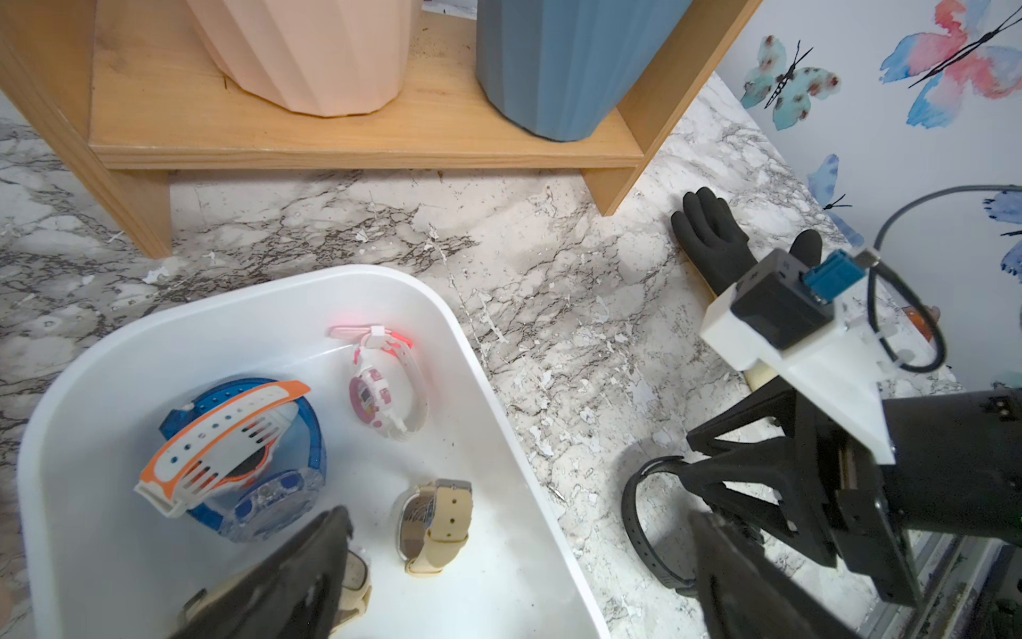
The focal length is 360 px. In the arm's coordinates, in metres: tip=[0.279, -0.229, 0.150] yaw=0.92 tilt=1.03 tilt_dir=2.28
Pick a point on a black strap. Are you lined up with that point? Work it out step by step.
Black strap: at (665, 464)
Spot straight below the gripper: (467, 535)
Error right in the image ≈ 0.150 m
Error up in the image ≈ 0.042 m
Image right, in the arm's axes = (cos(yaw), sin(yaw)) = (cos(0.92), sin(0.92)) = (0.606, 0.796)
Image up, in the arm's axes = (-sin(yaw), cos(yaw)) = (-0.796, 0.606)
Move = error right × image right + error up × image up = 0.150 × (0.606, 0.796) + 0.042 × (-0.796, 0.606) = (0.057, 0.145) m
Goal = tip + move = (0.279, -0.229) + (0.057, 0.145) = (0.336, -0.084) m
Distance to move = √(0.057² + 0.145²) = 0.156 m
Lined up (within 0.02 m)? 0.156 ≥ 0.02, so no
